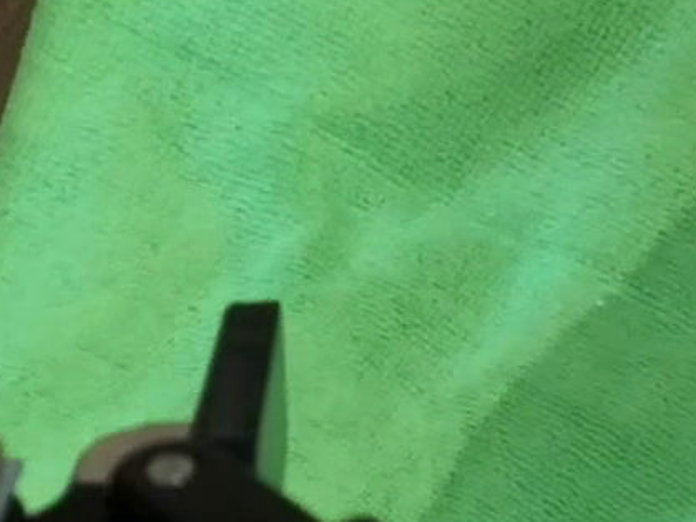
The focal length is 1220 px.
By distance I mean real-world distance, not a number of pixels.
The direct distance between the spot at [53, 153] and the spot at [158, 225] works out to 30 millimetres.
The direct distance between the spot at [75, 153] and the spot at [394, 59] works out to 75 millimetres.
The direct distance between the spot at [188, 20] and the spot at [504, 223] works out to 91 millimetres.
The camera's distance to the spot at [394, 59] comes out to 277 millimetres.
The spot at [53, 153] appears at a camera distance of 274 millimetres.
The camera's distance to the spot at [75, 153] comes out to 275 millimetres.
